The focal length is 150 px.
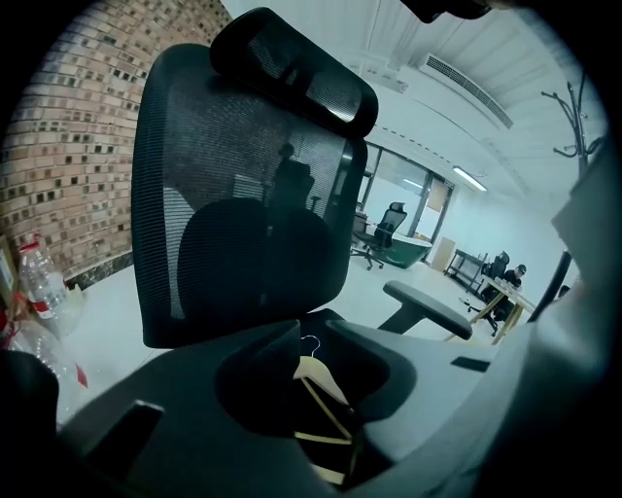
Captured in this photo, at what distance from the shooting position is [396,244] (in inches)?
151.47

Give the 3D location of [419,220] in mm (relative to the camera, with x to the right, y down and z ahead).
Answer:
(4794, -1076, 6032)

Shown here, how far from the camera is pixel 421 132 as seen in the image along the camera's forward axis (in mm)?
3570

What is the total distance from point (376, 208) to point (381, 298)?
14.987 ft

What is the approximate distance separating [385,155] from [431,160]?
197.7 cm

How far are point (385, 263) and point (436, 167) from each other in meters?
4.953

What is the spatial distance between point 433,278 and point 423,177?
14.284 ft

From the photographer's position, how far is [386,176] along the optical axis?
5.570 m

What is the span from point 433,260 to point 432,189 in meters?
3.310

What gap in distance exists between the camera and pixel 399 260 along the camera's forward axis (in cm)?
410.3

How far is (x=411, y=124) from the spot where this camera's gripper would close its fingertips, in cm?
577.3

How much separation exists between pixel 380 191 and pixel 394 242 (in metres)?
2.972

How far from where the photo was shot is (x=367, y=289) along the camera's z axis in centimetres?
257.0

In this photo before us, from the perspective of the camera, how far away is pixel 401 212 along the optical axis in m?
3.058

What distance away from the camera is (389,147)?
4.966 m

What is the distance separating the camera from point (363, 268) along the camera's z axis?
11.084 feet

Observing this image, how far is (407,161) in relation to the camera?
17.395 ft

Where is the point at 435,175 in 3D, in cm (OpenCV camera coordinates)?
(550.0, -311.2, 535.7)

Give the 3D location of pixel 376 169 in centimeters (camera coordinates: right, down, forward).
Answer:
(251.3, -303.9, 551.4)
